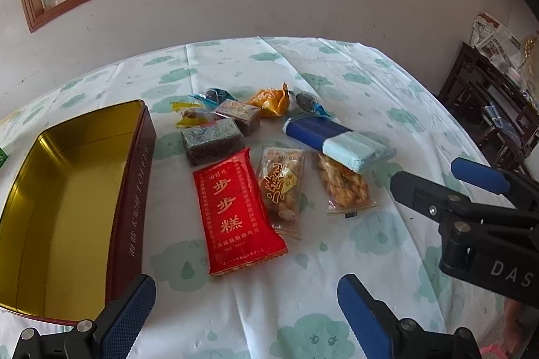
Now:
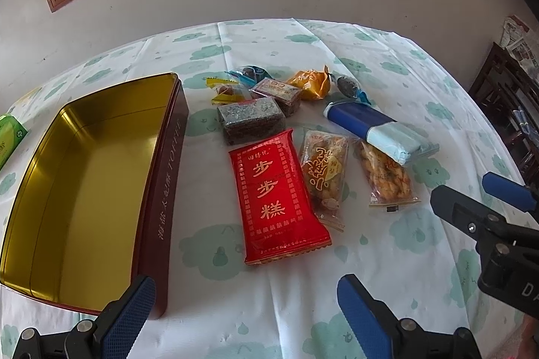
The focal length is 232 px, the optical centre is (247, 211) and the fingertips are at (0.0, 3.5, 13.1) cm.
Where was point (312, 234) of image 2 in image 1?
[269, 244]
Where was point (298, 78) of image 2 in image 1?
[258, 97]
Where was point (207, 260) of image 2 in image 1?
[176, 274]
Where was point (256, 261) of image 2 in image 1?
[219, 272]
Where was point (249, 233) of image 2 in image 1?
[211, 247]
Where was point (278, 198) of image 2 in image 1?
[236, 213]
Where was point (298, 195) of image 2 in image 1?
[254, 209]
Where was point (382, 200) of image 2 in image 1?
[339, 207]
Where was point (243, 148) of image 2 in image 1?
[205, 168]
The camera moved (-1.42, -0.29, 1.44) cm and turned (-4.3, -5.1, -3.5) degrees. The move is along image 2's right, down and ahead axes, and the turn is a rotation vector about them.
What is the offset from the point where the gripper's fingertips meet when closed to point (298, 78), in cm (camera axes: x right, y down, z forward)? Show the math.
Same point in image 1: (258, 97)
Lens distortion: too large to triangulate
Depth by eye ~ 23.6 cm
Right of the camera ~ 6.0 cm
Down from the camera ~ -15.7 cm
From the fingertips = (right, down, depth) - fingertips = (6.0, -15.7, 23.6) - (0.0, 3.5, 13.1) = (6.0, -19.2, 10.5) cm
Between the fingers? no
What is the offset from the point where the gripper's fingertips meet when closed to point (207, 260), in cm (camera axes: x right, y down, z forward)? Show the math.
Same point in image 1: (176, 274)
Lens distortion: too large to triangulate
Depth by eye ~ 17.1 cm
Right of the camera = (x - centre x) * depth / focal length = (207 - 247) * 17.1 / 232 = -2.9 cm
Down from the camera = (y - centre y) * depth / focal length = (260 - 211) * 17.1 / 232 = 3.6 cm
From the fingertips = (right, down, depth) - fingertips = (-2.9, 3.6, 17.1) - (0.0, 3.5, 13.1) = (-2.9, 0.1, 4.0) cm
Between the fingers? no
